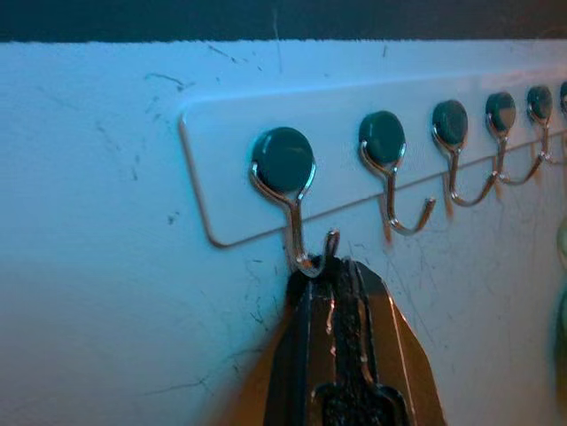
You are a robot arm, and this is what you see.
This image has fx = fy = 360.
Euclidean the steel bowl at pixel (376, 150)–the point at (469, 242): not in view
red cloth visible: false
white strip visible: true
